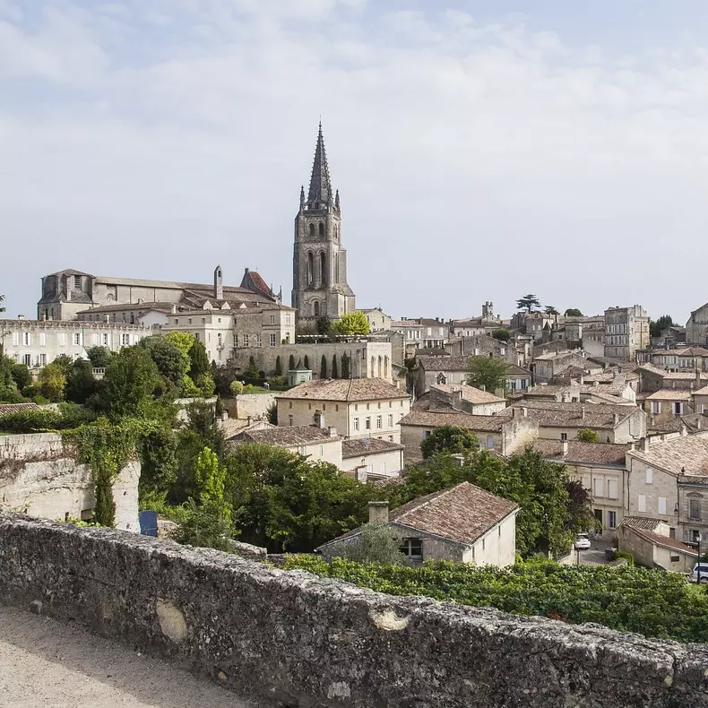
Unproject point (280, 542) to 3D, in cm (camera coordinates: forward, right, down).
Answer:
(2425, -240, 614)

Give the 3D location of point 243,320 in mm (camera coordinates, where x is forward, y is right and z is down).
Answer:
(78562, -11661, -3541)

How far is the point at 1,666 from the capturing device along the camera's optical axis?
21.8ft

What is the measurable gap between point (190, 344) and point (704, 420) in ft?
139

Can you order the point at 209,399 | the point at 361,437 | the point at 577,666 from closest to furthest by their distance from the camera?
1. the point at 577,666
2. the point at 361,437
3. the point at 209,399

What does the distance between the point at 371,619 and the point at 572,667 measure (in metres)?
1.52

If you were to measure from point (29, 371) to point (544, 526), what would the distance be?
41116 millimetres

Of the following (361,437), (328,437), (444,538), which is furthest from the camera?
(361,437)

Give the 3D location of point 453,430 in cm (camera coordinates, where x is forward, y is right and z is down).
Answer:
(4275, 568, 439)

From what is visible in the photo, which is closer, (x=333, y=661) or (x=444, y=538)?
(x=333, y=661)

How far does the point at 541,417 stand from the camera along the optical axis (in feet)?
161

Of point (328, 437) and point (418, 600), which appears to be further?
point (328, 437)

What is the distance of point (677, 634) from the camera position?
12.6m

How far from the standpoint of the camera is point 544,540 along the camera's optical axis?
26766mm

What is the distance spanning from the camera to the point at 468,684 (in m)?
5.33

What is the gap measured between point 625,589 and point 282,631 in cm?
1076

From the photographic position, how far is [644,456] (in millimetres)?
36000

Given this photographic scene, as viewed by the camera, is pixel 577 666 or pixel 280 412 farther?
pixel 280 412

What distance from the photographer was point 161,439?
23.0 m

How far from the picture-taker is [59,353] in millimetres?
62938

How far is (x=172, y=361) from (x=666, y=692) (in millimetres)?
56688

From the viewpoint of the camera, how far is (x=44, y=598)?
7934mm

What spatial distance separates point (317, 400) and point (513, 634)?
46.2 m
